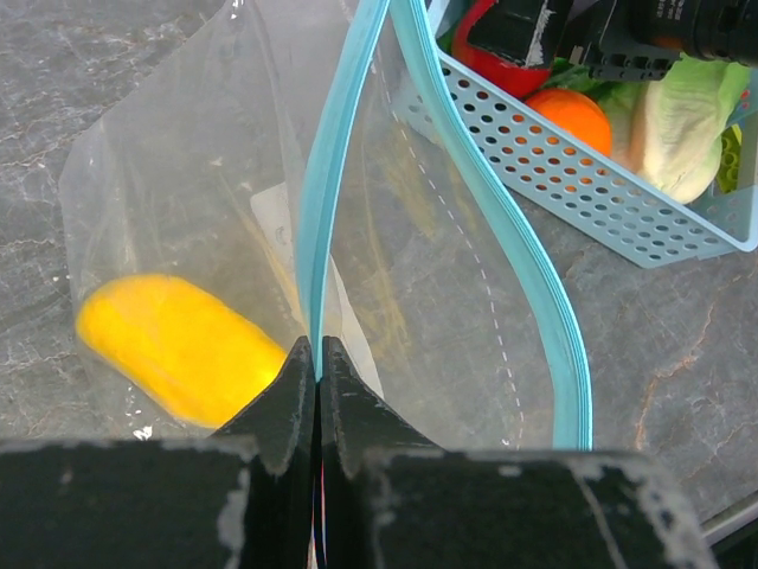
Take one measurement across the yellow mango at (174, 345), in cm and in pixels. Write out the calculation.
Physical size ≈ 6.1 cm
Opposite edges: (140, 387), (214, 297)
Apparent size = √((214 − 140)² + (387 − 297)²) = 117 px
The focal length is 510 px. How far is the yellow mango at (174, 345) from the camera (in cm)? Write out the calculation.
Depth = focal length × physical size / apparent size = 510 × 6.1 / 117 = 26.6 cm
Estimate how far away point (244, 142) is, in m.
0.32
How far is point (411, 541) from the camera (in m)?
0.03
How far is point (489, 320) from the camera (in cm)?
37.3
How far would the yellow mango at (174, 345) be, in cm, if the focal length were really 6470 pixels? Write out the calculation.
Depth = focal length × physical size / apparent size = 6470 × 6.1 / 117 = 337.3 cm
